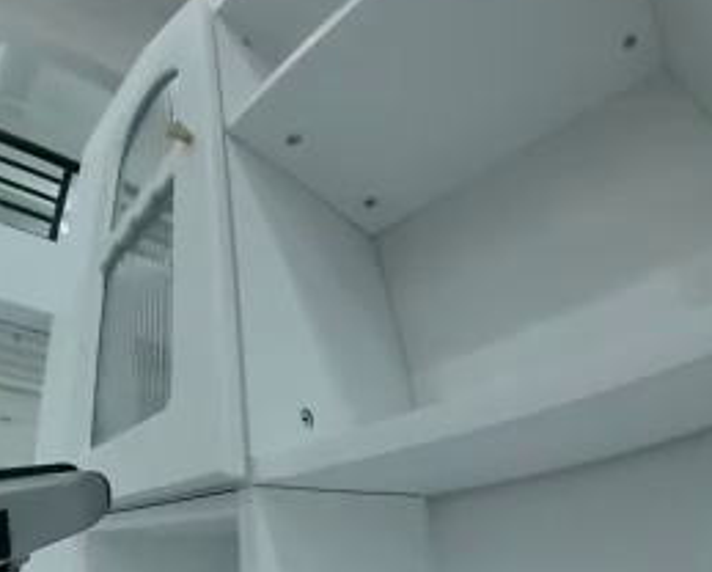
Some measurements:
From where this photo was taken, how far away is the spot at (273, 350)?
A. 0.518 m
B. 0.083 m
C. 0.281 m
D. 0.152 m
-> C
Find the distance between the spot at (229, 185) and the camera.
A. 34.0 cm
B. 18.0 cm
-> A
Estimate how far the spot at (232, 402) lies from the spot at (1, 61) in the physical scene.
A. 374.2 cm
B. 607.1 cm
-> A
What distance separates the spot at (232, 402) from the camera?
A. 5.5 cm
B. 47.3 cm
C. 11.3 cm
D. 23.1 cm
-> D
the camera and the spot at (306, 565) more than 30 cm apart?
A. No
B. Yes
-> A
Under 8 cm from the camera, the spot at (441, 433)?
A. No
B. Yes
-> A
